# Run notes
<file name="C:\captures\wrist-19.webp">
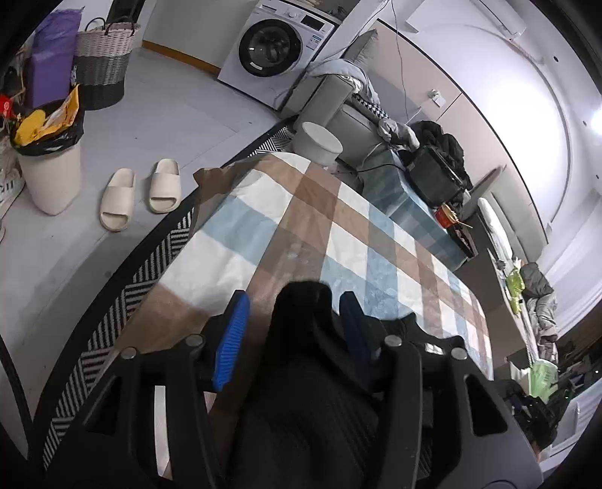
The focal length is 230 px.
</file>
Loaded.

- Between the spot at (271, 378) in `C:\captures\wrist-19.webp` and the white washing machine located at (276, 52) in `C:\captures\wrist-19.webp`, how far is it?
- The straight-line distance between the white washing machine located at (276, 52) in `C:\captures\wrist-19.webp` and the spot at (271, 378) in `C:\captures\wrist-19.webp` is 220.8 centimeters.
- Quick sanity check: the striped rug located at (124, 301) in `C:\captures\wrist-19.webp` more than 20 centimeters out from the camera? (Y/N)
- Y
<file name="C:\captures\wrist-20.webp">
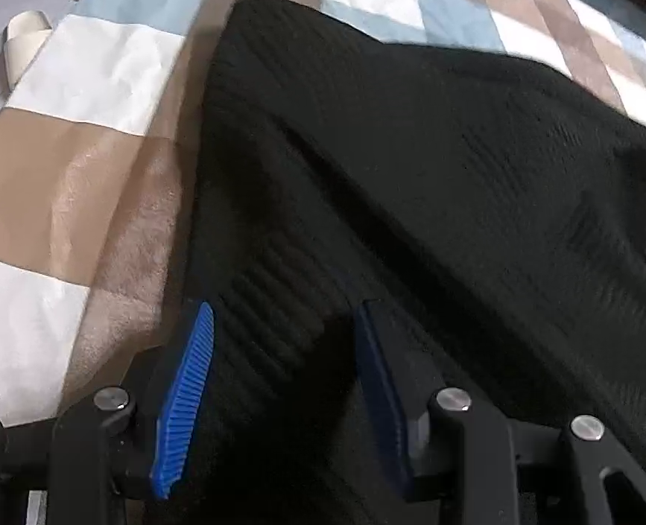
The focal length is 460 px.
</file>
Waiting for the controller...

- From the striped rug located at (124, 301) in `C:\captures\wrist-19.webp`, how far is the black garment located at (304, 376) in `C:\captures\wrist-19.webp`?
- Measured in 3D, the distance from the striped rug located at (124, 301) in `C:\captures\wrist-19.webp` to the black garment located at (304, 376) in `C:\captures\wrist-19.webp` is 63.4 centimeters.
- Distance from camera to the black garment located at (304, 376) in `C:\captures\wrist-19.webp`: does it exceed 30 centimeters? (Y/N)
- N
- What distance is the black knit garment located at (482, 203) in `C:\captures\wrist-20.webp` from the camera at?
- The estimated depth of the black knit garment located at (482, 203) in `C:\captures\wrist-20.webp` from the camera is 19.8 centimeters.
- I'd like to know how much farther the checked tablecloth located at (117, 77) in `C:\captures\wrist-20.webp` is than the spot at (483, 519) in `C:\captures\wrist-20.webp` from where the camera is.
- Subtracting the depth of the spot at (483, 519) in `C:\captures\wrist-20.webp` from that of the checked tablecloth located at (117, 77) in `C:\captures\wrist-20.webp` gives 13.7 centimeters.
